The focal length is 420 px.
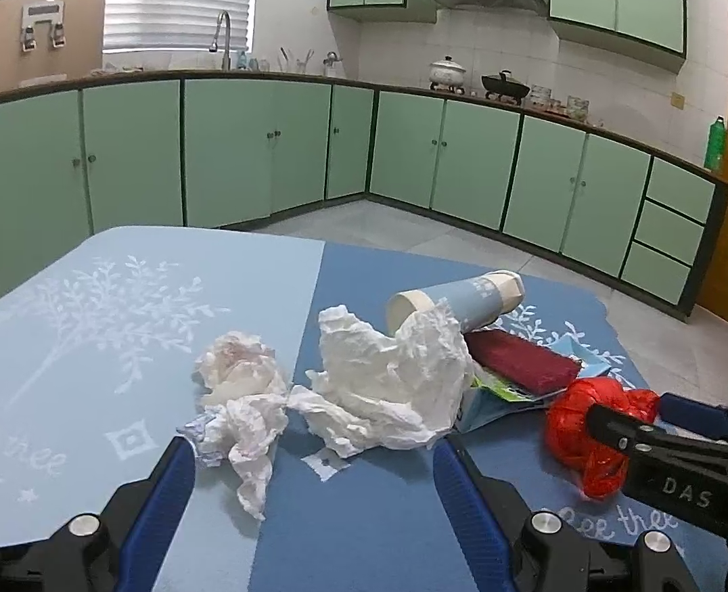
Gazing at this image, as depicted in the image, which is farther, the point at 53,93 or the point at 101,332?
the point at 53,93

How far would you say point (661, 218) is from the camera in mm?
1627

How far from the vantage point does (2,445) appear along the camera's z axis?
148mm

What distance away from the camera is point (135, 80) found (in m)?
1.193

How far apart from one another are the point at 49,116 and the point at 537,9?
253.0 cm

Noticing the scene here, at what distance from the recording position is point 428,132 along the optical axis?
2244 mm

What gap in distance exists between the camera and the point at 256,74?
161.4 centimetres

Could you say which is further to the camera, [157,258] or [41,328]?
[157,258]

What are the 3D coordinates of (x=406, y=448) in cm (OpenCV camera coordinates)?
(2.1, 7.2, 18.9)

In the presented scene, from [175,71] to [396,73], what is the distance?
6.101 ft

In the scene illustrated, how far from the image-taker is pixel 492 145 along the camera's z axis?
2.059m

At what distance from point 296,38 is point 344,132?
2.613 feet

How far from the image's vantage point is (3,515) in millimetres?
115

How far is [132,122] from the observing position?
4.107 feet

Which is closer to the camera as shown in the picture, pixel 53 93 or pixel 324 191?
pixel 53 93

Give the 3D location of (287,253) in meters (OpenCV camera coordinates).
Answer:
(-0.075, -0.043, 0.408)

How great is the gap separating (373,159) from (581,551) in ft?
8.598

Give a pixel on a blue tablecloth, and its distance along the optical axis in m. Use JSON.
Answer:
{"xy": [56, 358], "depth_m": 0.219}
